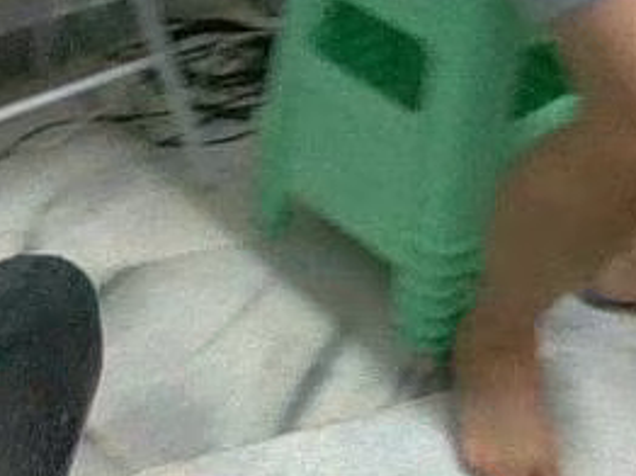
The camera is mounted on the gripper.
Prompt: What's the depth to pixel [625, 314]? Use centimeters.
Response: 116.8 centimeters

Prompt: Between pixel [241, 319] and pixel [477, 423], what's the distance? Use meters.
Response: 0.291 meters

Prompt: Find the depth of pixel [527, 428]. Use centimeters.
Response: 97.6 centimeters

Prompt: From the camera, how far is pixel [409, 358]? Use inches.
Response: 43.0 inches

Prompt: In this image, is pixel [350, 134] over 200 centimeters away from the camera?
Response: no

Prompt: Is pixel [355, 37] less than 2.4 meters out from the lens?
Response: yes

